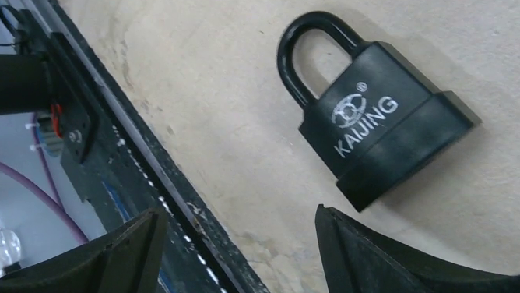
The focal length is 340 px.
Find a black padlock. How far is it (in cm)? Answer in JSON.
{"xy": [383, 121], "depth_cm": 12.9}
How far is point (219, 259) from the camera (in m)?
0.250
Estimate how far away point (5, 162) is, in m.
0.579
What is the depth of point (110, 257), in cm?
8.1
